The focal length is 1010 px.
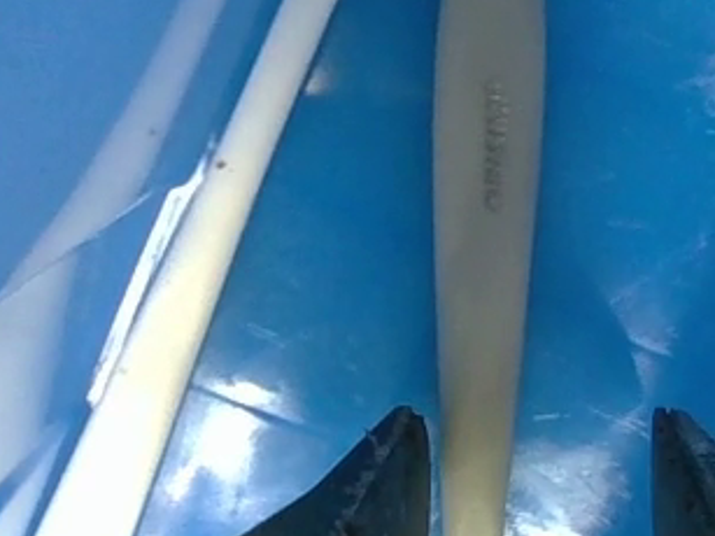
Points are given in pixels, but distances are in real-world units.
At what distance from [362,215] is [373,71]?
2.1 centimetres

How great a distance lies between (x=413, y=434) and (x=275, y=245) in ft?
0.120

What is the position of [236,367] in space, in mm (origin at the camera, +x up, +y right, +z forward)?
(-15, -18, 159)

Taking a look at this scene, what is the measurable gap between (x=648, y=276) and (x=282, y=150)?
5.8 centimetres

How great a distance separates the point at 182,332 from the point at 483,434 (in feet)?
0.156

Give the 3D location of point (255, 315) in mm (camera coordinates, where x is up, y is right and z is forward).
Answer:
(-7, -15, 157)

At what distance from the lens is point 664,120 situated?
0.146m

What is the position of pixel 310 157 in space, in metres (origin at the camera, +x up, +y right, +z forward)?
(0.016, -0.006, 0.151)

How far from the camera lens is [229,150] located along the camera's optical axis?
0.148 metres

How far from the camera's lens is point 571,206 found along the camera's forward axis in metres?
0.151

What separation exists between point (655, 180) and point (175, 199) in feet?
0.233

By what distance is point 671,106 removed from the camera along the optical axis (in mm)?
146

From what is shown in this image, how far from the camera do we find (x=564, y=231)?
0.499ft

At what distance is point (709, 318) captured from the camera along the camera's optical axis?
15.3cm

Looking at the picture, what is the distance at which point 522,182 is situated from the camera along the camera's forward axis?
0.146 m

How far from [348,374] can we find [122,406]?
0.034 metres

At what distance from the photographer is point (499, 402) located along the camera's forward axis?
15.5cm

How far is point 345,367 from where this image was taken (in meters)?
0.159
